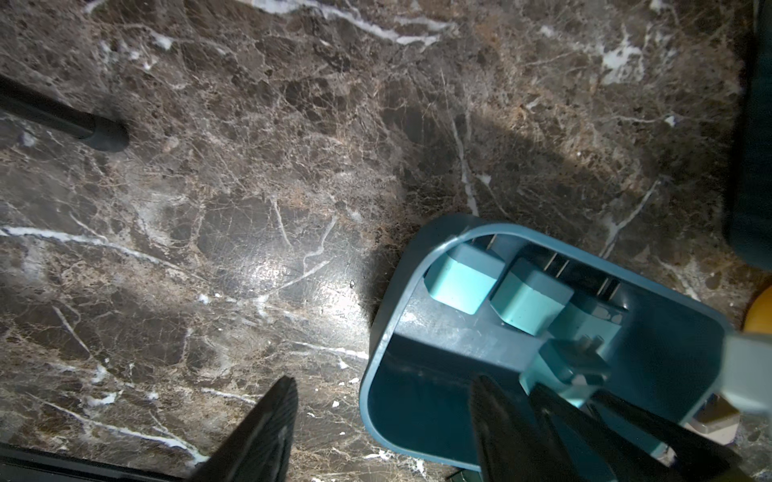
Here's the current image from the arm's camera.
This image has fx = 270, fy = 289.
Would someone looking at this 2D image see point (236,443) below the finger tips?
yes
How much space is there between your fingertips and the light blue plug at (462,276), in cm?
11.0 cm
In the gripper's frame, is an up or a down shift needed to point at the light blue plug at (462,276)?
down
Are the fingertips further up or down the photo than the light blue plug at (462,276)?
down
